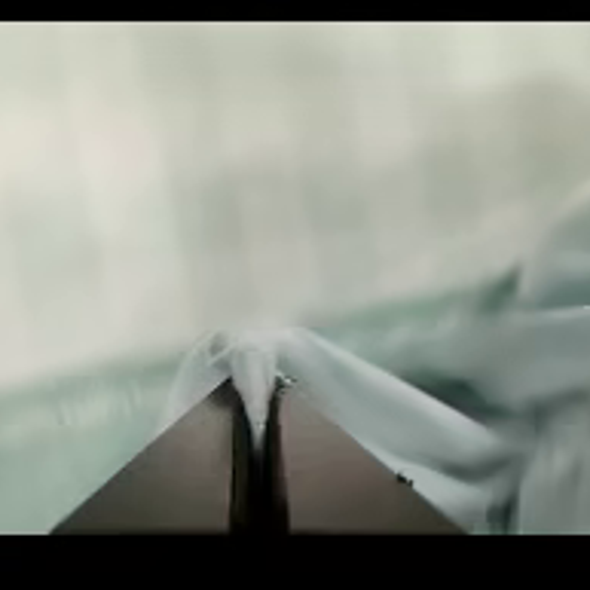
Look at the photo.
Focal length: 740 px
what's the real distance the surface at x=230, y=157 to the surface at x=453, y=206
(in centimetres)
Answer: 14.5 cm
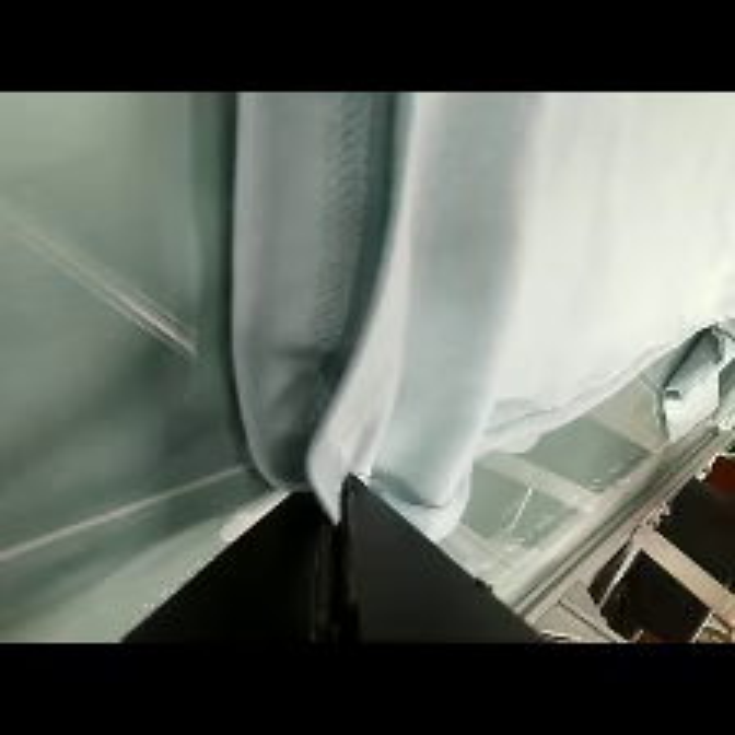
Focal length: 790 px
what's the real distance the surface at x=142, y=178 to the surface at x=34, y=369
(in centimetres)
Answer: 2.7 cm
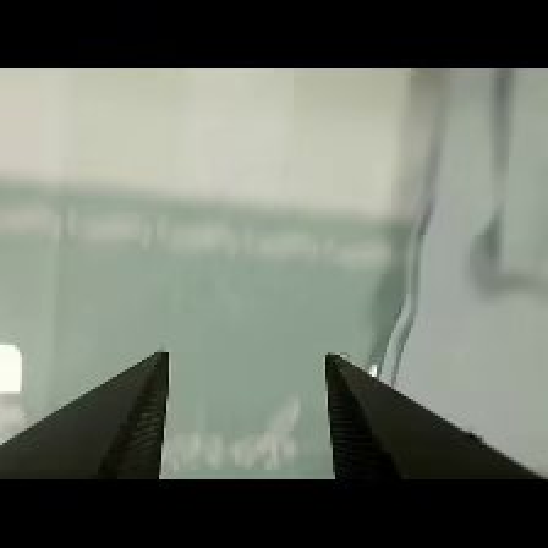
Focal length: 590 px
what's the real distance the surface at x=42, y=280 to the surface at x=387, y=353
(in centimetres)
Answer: 16.0 cm
